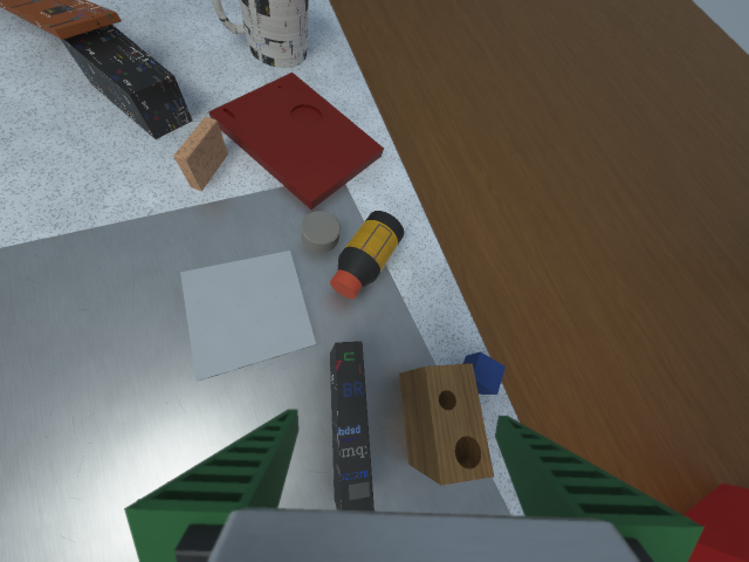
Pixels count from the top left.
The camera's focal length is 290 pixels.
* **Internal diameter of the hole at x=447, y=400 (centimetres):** 1.4
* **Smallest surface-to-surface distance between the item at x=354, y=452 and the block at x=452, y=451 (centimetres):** 4.7
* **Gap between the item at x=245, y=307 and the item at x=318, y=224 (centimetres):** 1.7
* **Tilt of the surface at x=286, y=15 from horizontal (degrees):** 88
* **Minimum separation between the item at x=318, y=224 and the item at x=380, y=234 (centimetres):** 1.4
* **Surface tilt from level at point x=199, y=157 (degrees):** 90
